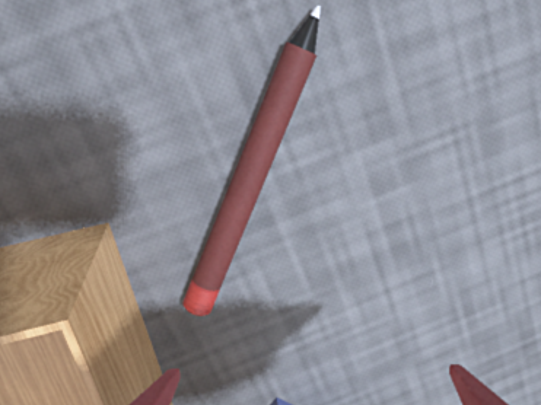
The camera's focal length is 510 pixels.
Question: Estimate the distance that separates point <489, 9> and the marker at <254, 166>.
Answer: They're about 103mm apart.

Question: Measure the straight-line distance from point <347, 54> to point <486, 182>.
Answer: approx 80mm

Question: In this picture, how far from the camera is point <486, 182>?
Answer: Roughly 206mm.

